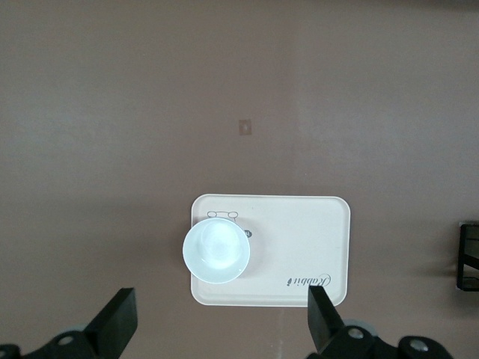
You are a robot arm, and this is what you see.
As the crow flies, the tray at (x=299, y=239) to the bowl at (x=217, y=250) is one hundred sixty-one millimetres.
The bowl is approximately one hundred eighteen millimetres in width.
